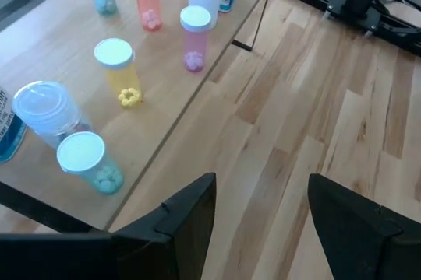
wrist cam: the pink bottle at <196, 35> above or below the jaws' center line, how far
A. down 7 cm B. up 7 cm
B
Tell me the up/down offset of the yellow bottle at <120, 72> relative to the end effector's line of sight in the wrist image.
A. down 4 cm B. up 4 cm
B
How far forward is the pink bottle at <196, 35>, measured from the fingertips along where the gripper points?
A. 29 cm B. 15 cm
B
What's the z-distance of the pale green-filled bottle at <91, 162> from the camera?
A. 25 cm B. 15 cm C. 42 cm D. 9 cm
B
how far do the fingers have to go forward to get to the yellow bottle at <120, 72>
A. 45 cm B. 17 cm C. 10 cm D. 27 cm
C
